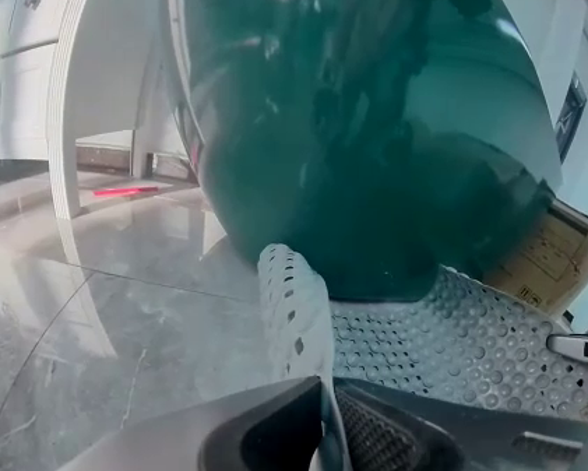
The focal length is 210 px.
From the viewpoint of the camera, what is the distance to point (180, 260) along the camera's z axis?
16.76 inches

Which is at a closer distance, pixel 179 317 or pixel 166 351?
pixel 166 351

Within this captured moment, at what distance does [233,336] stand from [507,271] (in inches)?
38.63

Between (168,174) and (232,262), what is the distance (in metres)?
0.635

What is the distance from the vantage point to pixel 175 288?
0.351 metres

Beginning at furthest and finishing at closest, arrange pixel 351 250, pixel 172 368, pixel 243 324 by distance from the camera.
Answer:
pixel 351 250 → pixel 243 324 → pixel 172 368

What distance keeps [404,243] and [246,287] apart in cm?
30.5

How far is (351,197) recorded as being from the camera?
0.988 feet

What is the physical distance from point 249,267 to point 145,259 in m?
0.217

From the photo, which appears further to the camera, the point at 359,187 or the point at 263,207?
the point at 263,207

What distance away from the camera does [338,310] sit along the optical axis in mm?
395

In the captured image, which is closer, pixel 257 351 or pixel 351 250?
pixel 257 351

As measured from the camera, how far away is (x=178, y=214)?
0.603 m

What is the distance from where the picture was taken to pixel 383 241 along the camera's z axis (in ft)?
1.120

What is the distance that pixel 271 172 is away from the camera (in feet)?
1.002

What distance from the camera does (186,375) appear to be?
220 mm

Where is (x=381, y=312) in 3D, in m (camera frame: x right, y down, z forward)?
(0.190, 0.164, 0.414)

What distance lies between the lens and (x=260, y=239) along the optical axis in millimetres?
385

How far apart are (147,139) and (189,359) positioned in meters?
0.884

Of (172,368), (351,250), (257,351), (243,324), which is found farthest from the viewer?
(351,250)

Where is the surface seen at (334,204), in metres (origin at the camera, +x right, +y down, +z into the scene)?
(0.058, -0.046, 0.310)

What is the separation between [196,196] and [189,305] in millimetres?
536

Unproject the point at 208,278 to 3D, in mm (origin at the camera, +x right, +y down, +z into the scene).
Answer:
(-166, 79, 398)
